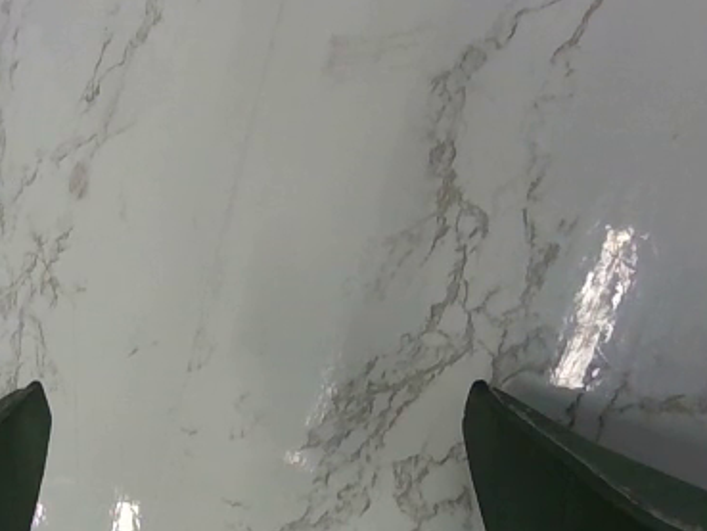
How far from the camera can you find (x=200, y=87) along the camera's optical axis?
0.217 metres

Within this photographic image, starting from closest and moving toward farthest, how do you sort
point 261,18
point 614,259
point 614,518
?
point 614,518
point 614,259
point 261,18

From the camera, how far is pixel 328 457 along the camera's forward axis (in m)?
0.179

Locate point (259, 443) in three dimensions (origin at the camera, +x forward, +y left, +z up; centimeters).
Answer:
(19.4, 2.5, -4.7)

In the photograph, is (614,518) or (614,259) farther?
(614,259)

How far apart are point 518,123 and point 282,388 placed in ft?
0.280

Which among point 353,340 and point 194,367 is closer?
point 353,340

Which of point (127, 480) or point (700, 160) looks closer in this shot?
point (700, 160)

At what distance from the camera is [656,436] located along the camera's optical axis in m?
0.135

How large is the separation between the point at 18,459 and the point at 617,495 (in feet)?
0.315

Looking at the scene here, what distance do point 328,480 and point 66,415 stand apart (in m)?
0.120

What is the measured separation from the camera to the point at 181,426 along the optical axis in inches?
8.41

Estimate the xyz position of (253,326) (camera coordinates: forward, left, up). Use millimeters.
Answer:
(198, 27, -16)

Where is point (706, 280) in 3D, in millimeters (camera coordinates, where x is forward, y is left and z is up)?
(132, -59, -3)

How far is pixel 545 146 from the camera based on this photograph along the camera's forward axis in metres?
0.152

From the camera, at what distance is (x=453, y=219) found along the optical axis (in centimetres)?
16.3

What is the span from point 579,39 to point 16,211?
0.221 meters

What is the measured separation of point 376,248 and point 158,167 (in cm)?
8.8

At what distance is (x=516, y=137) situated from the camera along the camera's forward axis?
0.510 ft

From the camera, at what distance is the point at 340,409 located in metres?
0.178

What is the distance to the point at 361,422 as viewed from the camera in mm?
174

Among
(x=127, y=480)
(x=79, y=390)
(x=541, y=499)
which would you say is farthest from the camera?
(x=79, y=390)

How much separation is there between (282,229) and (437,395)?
0.060m
